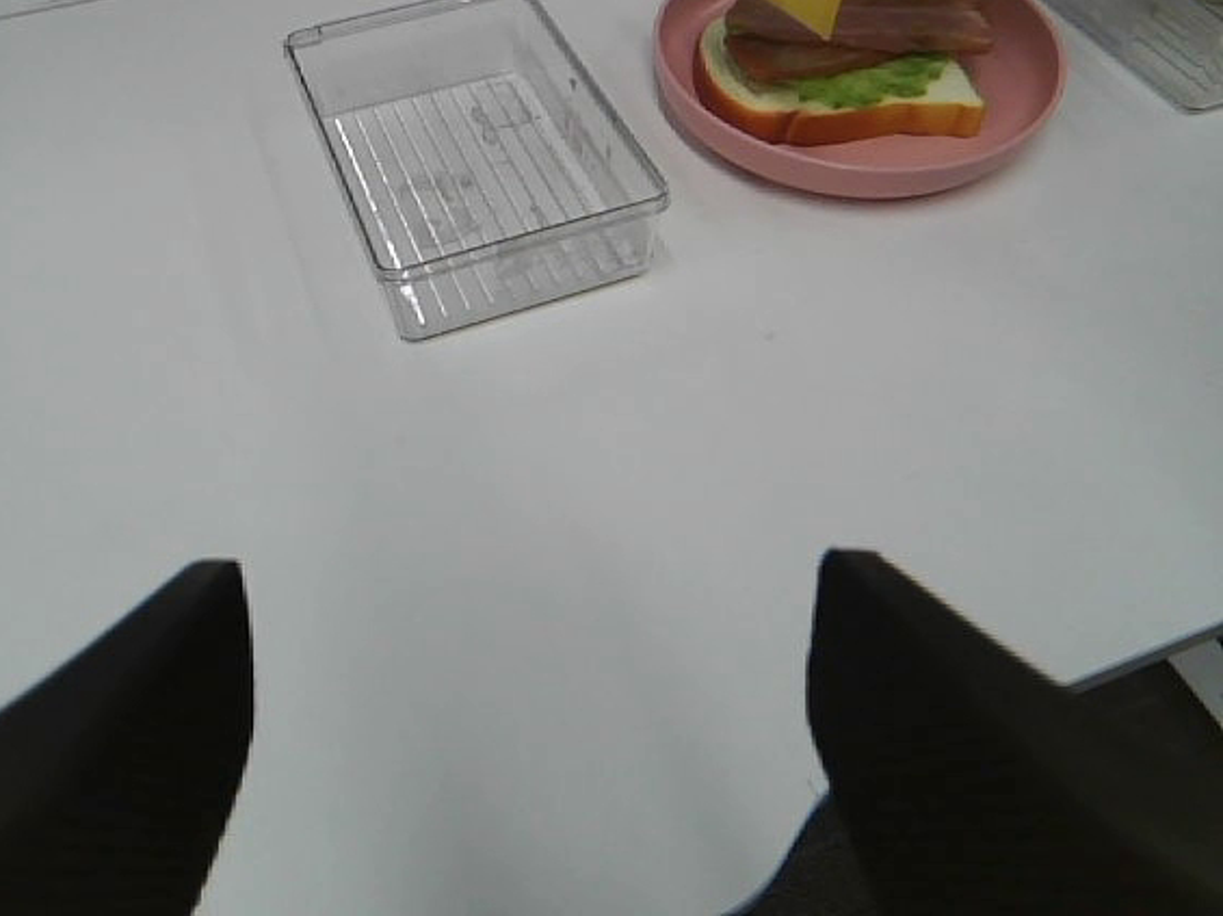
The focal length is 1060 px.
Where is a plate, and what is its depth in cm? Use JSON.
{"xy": [1018, 76], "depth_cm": 56.4}
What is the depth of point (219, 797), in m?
0.11
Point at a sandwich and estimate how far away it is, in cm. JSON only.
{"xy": [884, 76], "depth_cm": 54.9}
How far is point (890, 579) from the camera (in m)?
0.11
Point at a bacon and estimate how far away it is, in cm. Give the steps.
Position in the image: (916, 18)
Opposite edges: (726, 20), (985, 20)
Span in pixels = 985 - 726 = 259 px
True span ≈ 13.6 cm
Depth = focal length * true span / span in pixels = 1060 * 13.6 / 259 = 55.7 cm
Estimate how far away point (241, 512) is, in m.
0.42
